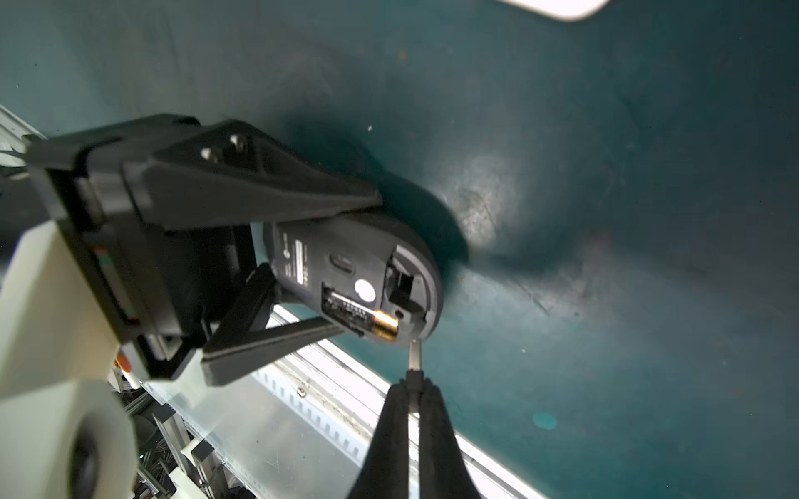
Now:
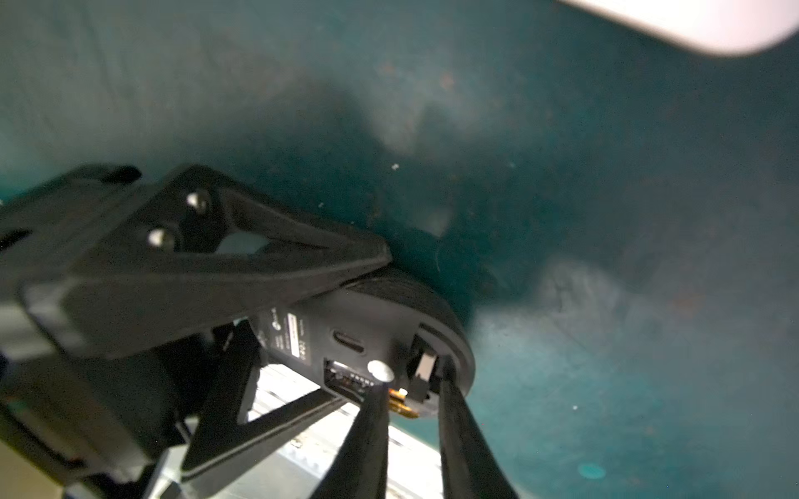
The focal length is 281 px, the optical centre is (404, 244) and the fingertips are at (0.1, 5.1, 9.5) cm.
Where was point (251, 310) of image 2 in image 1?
[267, 215]
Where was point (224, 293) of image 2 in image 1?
[249, 197]
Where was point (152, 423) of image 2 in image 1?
[188, 307]
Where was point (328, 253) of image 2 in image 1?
[329, 187]
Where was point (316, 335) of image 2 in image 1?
[316, 259]
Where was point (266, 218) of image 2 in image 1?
[286, 163]
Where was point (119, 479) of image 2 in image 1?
[158, 355]
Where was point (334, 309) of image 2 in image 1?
[331, 233]
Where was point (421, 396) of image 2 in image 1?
[396, 315]
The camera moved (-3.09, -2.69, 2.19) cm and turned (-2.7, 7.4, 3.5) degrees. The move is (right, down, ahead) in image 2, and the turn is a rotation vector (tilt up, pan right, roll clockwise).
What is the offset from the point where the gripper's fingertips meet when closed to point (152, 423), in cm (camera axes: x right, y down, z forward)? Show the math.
Match in image 1: (188, 307)
Lens distortion: small
With the camera's turn undone = (188, 307) rotated by (2.7, -7.4, -3.5) degrees = (131, 315)
Disparity in y = 315 − 423 = -108 px
Pixels from centre = 315 − 244 = 71 px
Depth = (focal length × move down − pixels from centre × move ahead) / disparity = (281 × (-2.69) − 71 × 2.19) / (-108) = (-755.89 − 155.49) / (-108) = -911.38 / (-108) = 8.4 cm
Right of the camera ≈ -7.6 cm
Down from the camera ≈ 5.1 cm
From the fingertips = (right, down, depth) − fingertips = (-7.6, 5.1, 8.4) − (0.1, 5.1, 9.5) = (-7.7, 0.0, -1.1) cm
Would closing now pinch that exact spot? no
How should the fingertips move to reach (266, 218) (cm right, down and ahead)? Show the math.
Match in image 1: (286, 163)
Lens distortion: small, but non-square pixels can throw off triangulation
Depth by eye ≈ 10.3 cm
Right of the camera = (x − centre x) × depth / focal length = (266 − 404) × 10.3 / 281 = -5.1 cm
Down from the camera = (y − centre y) × depth / focal length = (218 − 244) × 10.3 / 281 = -1.0 cm
From the fingertips = (right, down, depth) − fingertips = (-5.1, -1.0, 10.3) − (0.1, 5.1, 9.5) = (-5.2, -6.1, 0.8) cm
Would closing now pinch that exact spot? no
